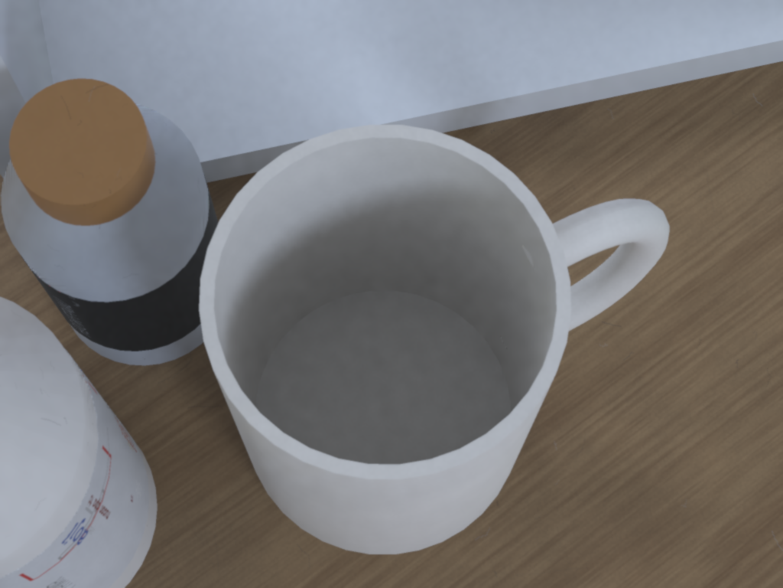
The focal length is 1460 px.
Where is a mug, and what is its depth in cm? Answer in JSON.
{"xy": [399, 325], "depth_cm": 40.7}
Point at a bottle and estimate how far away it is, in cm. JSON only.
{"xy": [111, 218], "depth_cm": 32.7}
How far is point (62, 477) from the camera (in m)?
0.29
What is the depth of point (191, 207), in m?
0.34
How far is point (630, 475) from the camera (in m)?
0.40
